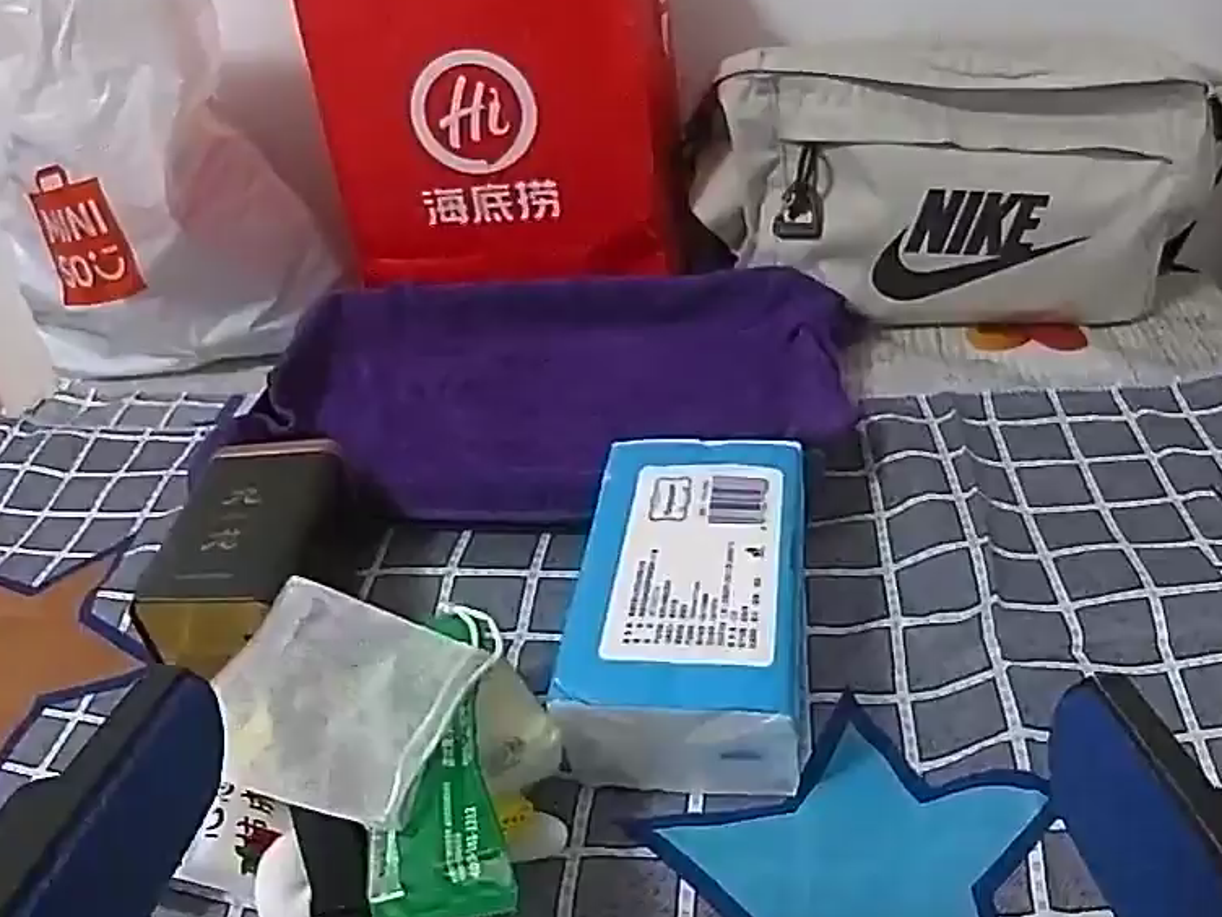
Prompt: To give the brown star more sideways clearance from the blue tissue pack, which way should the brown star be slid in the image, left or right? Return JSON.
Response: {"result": "left"}

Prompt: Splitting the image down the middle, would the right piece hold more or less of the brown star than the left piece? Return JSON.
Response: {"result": "less"}

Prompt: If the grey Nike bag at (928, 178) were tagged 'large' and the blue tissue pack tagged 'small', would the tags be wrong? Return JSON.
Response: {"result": "no"}

